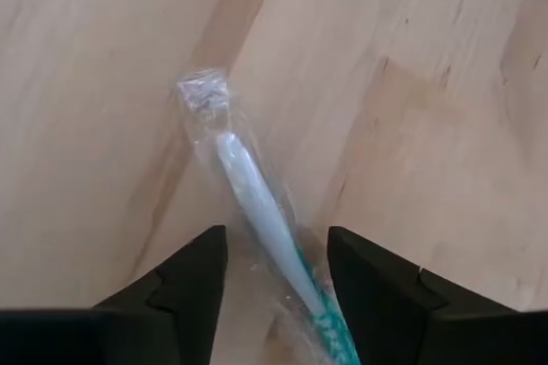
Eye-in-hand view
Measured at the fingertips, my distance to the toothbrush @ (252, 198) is 20 millimeters.
